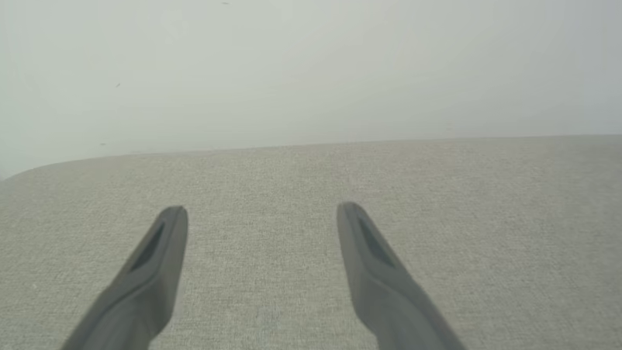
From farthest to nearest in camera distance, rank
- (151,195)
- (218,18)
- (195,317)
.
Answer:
1. (218,18)
2. (151,195)
3. (195,317)

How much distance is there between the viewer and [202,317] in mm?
242

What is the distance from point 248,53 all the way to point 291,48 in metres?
0.073

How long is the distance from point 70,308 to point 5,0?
609mm

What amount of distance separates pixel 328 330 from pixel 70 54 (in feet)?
2.160

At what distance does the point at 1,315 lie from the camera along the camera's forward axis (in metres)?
0.246

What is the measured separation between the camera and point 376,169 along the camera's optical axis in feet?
1.360

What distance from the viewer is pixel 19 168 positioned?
2.433ft

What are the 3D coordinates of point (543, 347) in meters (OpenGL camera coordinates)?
(0.135, -0.100, -0.223)

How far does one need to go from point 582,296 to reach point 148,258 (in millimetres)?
279

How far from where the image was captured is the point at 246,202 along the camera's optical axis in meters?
0.362

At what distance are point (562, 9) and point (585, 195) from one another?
40.3 centimetres

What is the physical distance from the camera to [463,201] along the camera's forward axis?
13.89 inches

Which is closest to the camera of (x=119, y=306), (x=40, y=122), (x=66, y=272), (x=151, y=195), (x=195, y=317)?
(x=119, y=306)

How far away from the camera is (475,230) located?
313 millimetres

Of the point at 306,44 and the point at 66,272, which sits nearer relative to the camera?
the point at 66,272

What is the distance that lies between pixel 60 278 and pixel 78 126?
52.1 centimetres

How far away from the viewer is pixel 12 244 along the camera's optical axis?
31.8 centimetres

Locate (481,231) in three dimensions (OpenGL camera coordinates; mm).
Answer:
(136, -45, -313)

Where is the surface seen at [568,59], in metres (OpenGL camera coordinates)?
(0.422, 0.190, -0.651)

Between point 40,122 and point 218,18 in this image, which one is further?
point 40,122

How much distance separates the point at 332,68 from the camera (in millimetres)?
649
